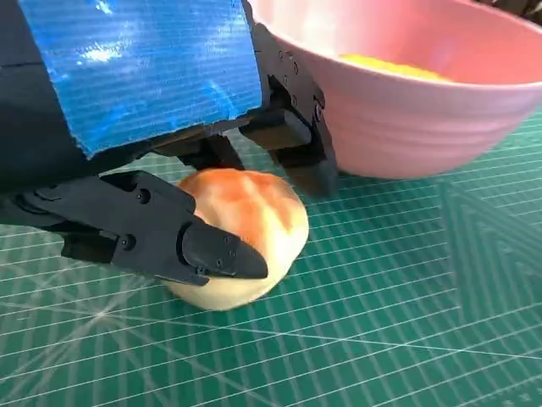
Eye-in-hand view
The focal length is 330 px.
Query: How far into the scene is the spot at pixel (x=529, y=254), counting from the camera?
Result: 20.1 cm
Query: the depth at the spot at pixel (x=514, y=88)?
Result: 13.9 cm
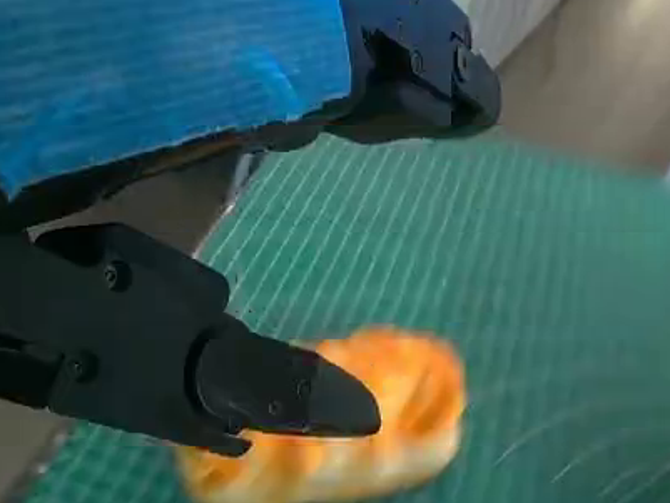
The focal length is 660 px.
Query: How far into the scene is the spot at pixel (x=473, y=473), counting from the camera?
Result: 26.5 cm
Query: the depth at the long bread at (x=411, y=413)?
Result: 25.1 cm
